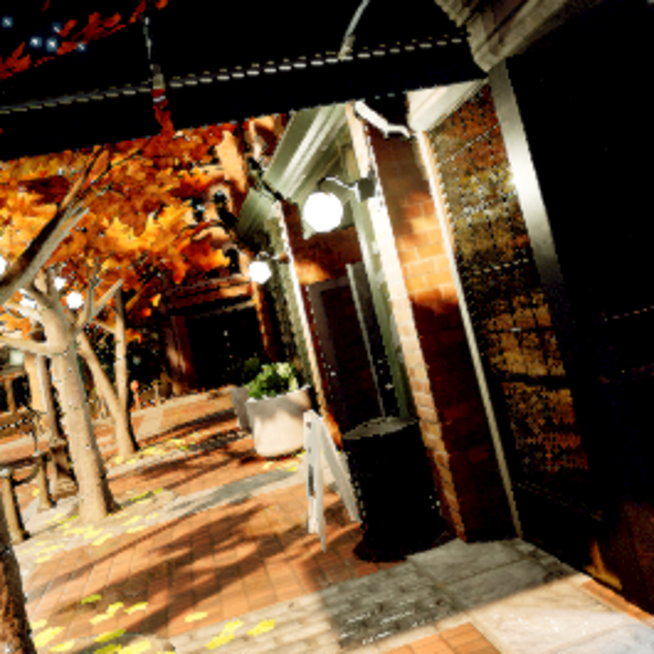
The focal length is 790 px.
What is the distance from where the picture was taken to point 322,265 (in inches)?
429

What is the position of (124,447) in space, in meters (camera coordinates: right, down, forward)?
(-3.96, 2.24, 16.20)

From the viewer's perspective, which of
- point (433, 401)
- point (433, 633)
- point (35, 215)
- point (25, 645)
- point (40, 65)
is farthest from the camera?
point (35, 215)

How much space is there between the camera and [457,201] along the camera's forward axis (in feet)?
18.0

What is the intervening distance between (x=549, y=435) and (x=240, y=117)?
2.75 metres

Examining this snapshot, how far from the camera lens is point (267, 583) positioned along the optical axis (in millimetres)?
6358

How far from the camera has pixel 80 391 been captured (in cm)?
1040

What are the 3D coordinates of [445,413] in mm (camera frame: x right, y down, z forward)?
(884, 595, 5975)

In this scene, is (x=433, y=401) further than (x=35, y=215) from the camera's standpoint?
No

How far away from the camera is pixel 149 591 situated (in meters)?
6.92

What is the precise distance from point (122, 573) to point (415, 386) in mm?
3384

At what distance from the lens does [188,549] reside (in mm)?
7960

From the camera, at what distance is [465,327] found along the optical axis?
601 centimetres

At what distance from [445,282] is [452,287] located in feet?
0.22

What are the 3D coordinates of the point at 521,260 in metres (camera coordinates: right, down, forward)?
(1.18, -0.43, 4.74)

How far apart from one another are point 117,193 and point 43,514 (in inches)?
311

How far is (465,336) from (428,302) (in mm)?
385

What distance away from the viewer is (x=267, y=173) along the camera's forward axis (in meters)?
10.4

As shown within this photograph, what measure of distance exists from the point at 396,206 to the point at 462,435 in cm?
177

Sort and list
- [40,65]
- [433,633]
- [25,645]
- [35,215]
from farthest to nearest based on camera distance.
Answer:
[35,215] > [25,645] > [433,633] > [40,65]

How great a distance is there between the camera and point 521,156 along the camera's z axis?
4258 millimetres
